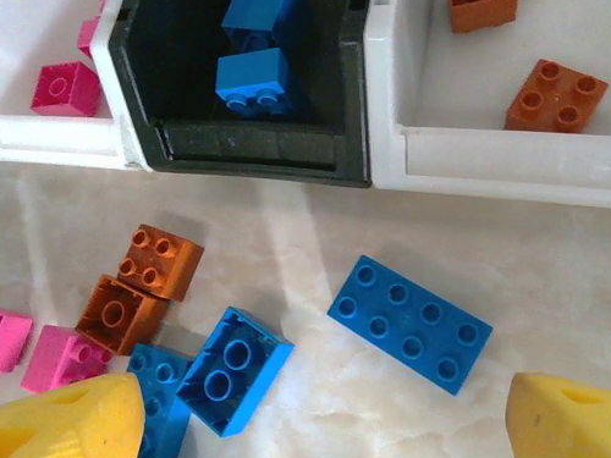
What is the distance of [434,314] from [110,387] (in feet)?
0.47

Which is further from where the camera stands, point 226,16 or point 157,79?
point 226,16

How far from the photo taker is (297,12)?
10.51 inches

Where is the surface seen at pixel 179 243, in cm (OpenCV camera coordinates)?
(-6.5, 0.7, 24.9)

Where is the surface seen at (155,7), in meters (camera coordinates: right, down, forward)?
(-0.072, -0.107, 0.231)

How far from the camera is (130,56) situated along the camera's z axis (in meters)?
0.22

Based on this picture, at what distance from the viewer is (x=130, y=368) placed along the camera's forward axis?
0.772 feet

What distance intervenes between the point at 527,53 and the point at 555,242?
9.7 cm

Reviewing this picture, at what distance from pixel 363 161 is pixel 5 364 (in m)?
0.23

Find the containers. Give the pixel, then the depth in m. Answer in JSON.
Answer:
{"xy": [518, 169], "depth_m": 0.184}

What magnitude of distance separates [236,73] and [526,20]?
15.0 cm

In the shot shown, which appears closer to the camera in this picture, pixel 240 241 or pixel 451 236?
pixel 451 236

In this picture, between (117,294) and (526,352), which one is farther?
(117,294)

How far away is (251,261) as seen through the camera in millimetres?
254

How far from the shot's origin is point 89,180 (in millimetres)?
306

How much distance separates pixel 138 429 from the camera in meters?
0.10

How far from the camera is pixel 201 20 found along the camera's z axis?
26.3cm

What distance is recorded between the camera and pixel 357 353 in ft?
0.73
